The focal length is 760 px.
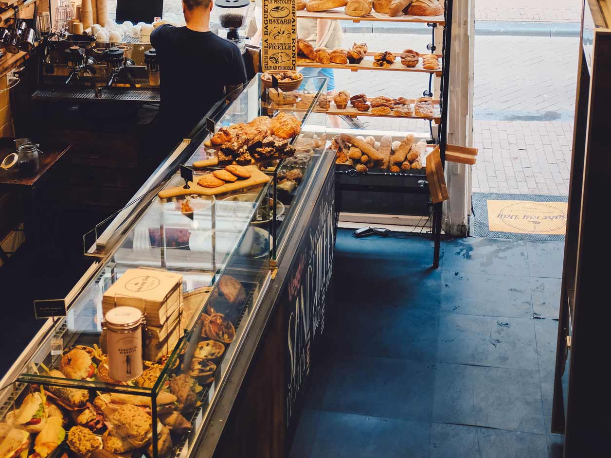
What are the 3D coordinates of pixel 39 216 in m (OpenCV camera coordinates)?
(-1.89, -0.09, 5.39)

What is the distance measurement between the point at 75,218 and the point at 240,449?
389 cm

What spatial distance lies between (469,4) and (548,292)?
206 centimetres

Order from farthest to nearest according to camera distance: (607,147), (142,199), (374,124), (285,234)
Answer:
(374,124), (285,234), (142,199), (607,147)

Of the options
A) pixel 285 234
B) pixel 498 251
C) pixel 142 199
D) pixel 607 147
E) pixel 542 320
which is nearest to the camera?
pixel 607 147

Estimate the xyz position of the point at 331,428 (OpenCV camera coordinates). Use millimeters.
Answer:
(127, 975, 3736)

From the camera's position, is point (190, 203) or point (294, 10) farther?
point (294, 10)

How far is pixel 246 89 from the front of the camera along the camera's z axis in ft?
13.8

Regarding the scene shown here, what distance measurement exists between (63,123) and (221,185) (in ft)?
10.5

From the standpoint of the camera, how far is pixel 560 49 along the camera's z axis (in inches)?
430

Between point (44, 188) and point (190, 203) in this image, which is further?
point (44, 188)

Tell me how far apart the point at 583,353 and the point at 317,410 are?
1.61 meters

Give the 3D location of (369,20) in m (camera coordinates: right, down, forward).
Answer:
(0.42, -1.37, 5.00)

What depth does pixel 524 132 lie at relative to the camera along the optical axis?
8.01 meters

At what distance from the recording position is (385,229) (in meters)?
5.92

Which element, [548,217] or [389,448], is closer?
[389,448]

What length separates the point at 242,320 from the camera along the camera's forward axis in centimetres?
271

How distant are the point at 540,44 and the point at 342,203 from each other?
6.45 metres

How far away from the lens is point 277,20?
4926mm

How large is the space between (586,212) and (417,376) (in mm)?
1939

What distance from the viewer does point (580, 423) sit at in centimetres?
271

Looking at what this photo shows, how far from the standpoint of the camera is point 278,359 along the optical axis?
3.05 m

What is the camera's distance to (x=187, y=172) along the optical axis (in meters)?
2.79
